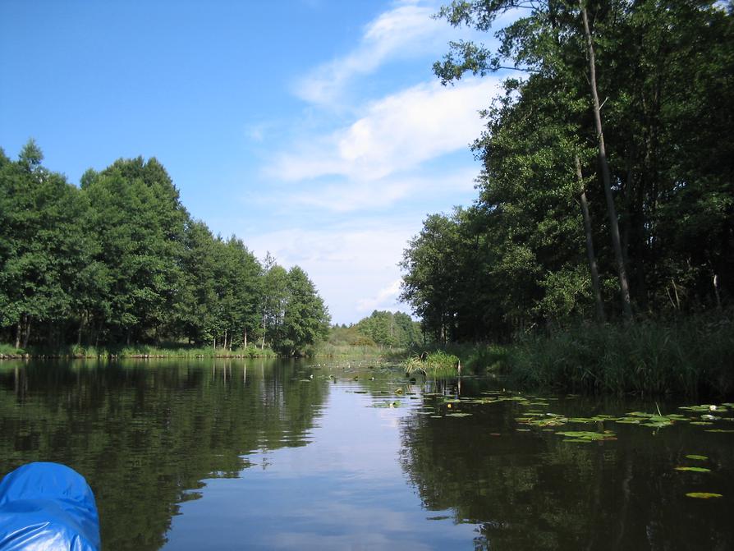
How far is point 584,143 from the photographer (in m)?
17.9

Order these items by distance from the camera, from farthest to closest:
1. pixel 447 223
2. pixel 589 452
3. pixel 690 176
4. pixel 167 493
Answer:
pixel 447 223 → pixel 690 176 → pixel 589 452 → pixel 167 493

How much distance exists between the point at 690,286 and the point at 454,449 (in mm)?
21196

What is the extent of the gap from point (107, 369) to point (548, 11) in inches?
913

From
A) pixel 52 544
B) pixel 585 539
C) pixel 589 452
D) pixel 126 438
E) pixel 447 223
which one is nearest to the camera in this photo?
pixel 52 544

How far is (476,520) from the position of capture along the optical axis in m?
3.77

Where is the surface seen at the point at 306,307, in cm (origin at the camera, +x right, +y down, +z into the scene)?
(-885, 470, 7812)

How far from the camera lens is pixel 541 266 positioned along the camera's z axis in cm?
2778

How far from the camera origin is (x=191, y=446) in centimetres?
641

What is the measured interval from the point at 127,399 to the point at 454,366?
18.4 meters

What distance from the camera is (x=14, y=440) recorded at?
644 centimetres

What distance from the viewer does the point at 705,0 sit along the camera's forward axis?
14375mm

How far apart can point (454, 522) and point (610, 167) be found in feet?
61.5

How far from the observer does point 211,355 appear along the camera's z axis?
2079 inches

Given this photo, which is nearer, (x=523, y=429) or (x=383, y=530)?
(x=383, y=530)

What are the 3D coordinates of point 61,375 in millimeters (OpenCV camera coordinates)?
(-10809, 3550, 18875)

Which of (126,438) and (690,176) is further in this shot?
(690,176)

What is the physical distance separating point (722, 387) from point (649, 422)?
368cm

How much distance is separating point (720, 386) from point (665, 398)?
3.44 feet

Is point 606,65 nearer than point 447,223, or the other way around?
point 606,65

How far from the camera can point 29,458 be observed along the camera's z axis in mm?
5449

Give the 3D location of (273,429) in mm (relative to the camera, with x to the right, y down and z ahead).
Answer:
(-1376, 2267, 7863)

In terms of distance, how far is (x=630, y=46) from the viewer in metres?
17.5
